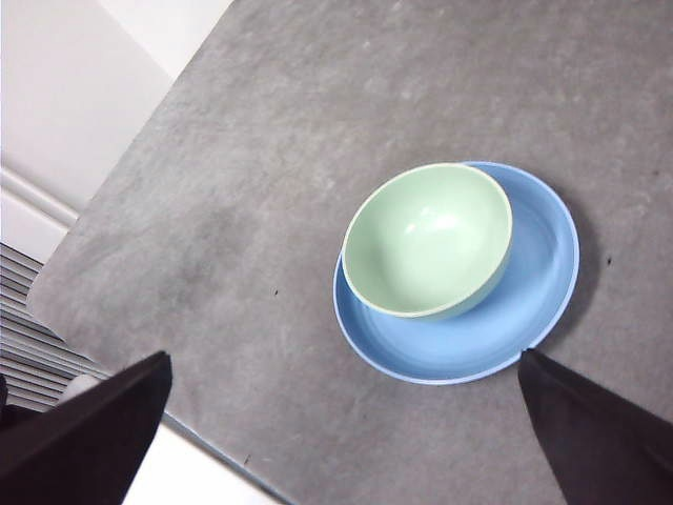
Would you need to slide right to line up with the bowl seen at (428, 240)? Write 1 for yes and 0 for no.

1

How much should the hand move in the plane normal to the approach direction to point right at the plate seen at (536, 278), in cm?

right 14.4 centimetres, down 7.7 centimetres

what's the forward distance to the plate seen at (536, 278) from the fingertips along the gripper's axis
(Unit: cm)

about 22.3 centimetres

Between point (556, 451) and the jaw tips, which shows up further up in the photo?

the jaw tips

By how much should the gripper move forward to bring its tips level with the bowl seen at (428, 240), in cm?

about 29.0 centimetres

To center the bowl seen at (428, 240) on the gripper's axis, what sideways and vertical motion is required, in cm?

right 7.4 centimetres, down 7.1 centimetres

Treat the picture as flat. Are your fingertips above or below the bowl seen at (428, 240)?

below

